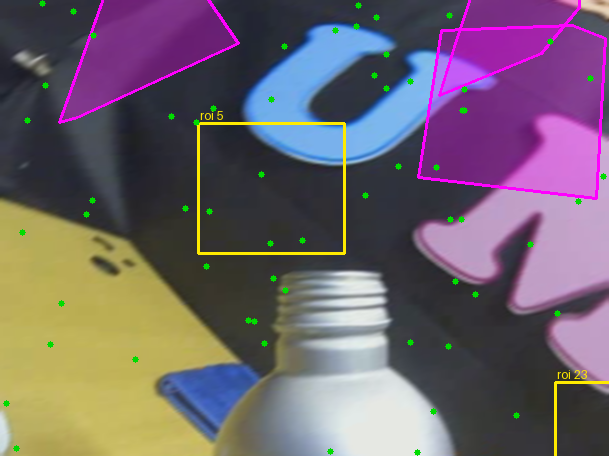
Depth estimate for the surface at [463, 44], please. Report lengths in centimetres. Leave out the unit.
52.6
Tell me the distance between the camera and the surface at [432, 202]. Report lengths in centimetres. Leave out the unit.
51.4
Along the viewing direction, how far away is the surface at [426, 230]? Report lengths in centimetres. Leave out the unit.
51.0
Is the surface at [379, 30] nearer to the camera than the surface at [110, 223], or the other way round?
surface at [379, 30]
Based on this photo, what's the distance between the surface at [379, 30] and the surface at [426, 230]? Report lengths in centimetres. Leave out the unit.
34.3
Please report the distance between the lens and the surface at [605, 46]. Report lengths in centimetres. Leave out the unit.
45.3
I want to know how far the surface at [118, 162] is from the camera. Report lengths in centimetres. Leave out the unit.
65.0
